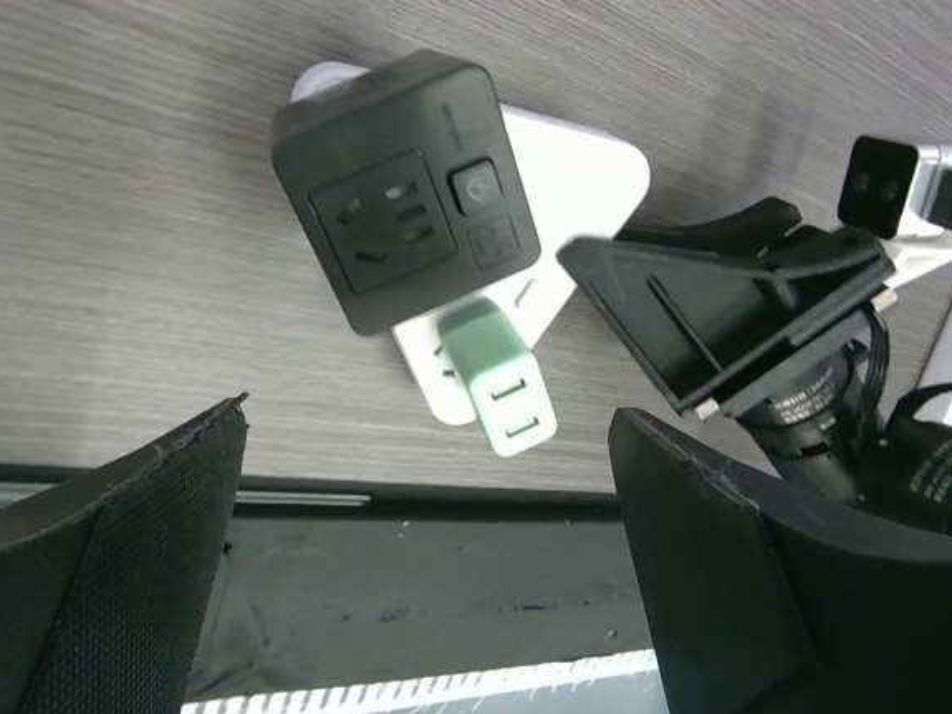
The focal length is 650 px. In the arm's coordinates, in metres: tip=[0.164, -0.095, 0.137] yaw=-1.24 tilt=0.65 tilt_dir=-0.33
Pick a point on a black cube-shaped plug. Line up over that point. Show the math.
Black cube-shaped plug: pixel (396, 161)
Going straight down, the gripper lands at: (297, 273)
Offset right in the image ≈ 0.008 m
Offset up in the image ≈ 0.052 m
Image right, in the arm's axes = (cos(yaw), sin(yaw)) = (cos(-1.24), sin(-1.24)) = (0.325, -0.946)
Image up, in the arm's axes = (-sin(yaw), cos(yaw)) = (0.946, 0.325)
Move = offset right × image right + offset up × image up = 0.008 × (0.325, -0.946) + 0.052 × (0.946, 0.325) = (0.052, 0.009) m
Goal = tip + move = (0.164, -0.095) + (0.052, 0.009) = (0.216, -0.086) m
Distance to move = √(0.052² + 0.009²) = 0.053 m
Lined up before the move (within 0.02 m)? 0.053 ≥ 0.02, so no
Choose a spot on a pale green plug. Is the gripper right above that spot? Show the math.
Pale green plug: pixel (495, 365)
Going straight down, the gripper lands at: (297, 273)
Offset right in the image ≈ 0.048 m
Offset up in the image ≈ -0.018 m
Image right, in the arm's axes = (cos(yaw), sin(yaw)) = (cos(-1.24), sin(-1.24)) = (0.325, -0.946)
Image up, in the arm's axes = (-sin(yaw), cos(yaw)) = (0.946, 0.325)
Move = offset right × image right + offset up × image up = 0.048 × (0.325, -0.946) + (-0.018) × (0.946, 0.325) = (-0.001, -0.051) m
Goal = tip + move = (0.164, -0.095) + (-0.001, -0.051) = (0.163, -0.146) m
Distance to move = √((-0.001)² + (-0.051)²) = 0.051 m
Lined up (within 0.02 m)? 0.051 ≥ 0.02, so no
